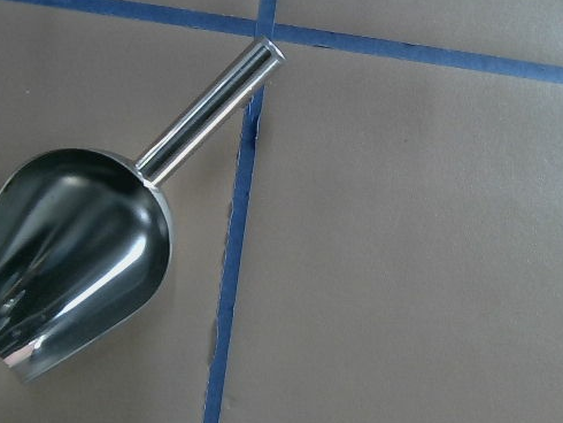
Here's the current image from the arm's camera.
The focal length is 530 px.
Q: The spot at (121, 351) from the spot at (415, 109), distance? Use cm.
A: 23.2
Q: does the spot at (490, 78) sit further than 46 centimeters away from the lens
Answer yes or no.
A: No
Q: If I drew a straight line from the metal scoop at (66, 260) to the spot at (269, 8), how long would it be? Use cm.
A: 18.7
